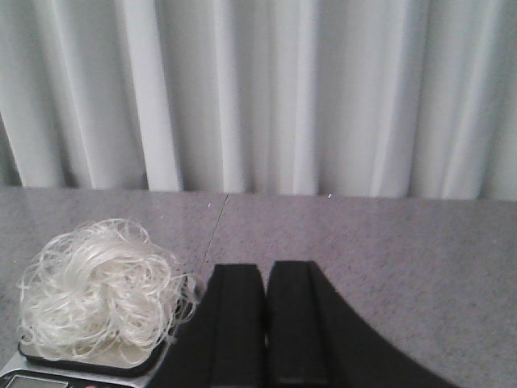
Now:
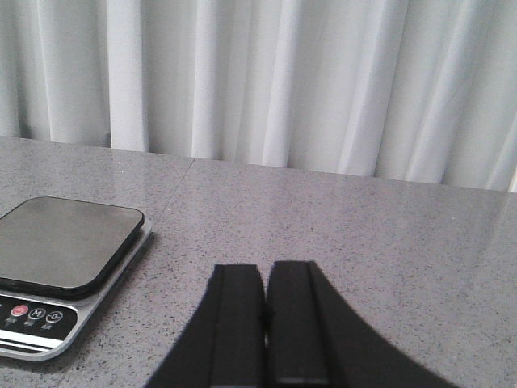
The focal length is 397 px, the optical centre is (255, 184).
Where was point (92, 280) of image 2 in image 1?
[147, 356]
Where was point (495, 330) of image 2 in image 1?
out of view
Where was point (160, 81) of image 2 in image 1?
[189, 123]
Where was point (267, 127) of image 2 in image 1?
[296, 157]
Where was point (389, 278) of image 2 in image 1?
[432, 322]
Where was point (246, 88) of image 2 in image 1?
[272, 121]
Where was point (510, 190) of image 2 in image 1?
out of view
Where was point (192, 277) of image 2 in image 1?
hidden
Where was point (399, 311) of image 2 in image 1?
[443, 361]
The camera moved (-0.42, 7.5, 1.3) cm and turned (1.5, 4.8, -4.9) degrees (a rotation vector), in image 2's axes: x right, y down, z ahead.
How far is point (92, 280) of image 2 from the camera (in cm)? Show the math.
Same point in image 1: (147, 356)
Lens distortion: small
Corrected for the turn = (147, 356) rotated by (-1.5, -4.8, 4.9) degrees = (93, 362)
Disparity in y = 362 - 280 = 82 px
Pixels from centre = 362 - 184 = 178 px
Depth = (focal length * move down - pixels from centre * move ahead) / disparity = (397 * 7.5 - 178 * 1.3) / 82 = (2977.5 - 231.4) / 82 = 2746.1 / 82 = 33.5 cm
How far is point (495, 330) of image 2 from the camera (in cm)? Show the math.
Same point in image 1: out of view, so can't triangulate
Estimated depth ≈ 38.3 cm
